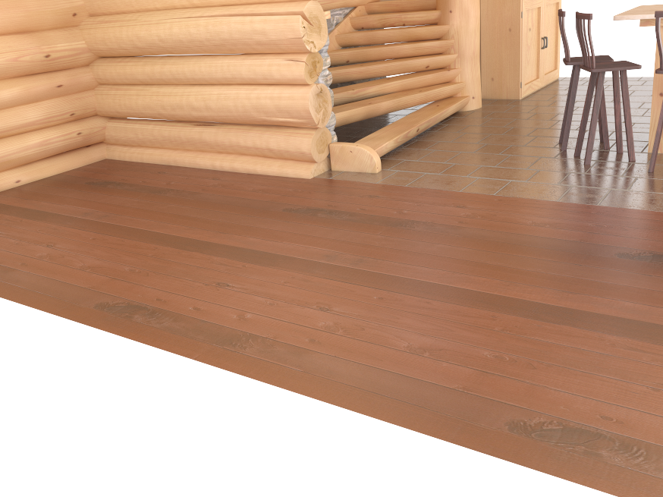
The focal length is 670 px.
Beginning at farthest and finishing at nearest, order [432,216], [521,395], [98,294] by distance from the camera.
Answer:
[432,216] > [98,294] > [521,395]

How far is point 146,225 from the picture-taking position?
18.4 feet

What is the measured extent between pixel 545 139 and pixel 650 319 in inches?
158

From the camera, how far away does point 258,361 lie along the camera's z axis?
3421mm

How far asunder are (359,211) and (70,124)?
4.12 m

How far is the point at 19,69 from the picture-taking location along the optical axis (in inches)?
277

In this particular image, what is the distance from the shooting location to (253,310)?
156 inches

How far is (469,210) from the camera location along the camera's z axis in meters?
5.25

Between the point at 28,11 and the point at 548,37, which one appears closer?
the point at 28,11

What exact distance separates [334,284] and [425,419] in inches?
58.2

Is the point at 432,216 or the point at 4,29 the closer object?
the point at 432,216

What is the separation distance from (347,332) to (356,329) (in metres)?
0.06

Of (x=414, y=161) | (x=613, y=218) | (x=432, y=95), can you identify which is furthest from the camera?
(x=432, y=95)

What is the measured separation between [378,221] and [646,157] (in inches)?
110

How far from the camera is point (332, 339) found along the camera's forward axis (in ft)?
11.7

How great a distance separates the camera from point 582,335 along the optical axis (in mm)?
3391

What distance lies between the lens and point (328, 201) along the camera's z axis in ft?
19.0

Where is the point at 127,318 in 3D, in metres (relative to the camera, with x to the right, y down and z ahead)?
(-1.22, 0.42, 4.01)

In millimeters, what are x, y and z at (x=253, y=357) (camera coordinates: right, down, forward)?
(-399, 557, 3466)

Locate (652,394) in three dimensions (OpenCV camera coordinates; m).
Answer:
(1.37, 0.62, 2.90)

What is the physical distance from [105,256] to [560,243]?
10.7 ft

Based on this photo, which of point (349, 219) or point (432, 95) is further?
point (432, 95)

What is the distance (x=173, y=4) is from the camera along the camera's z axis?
687 cm
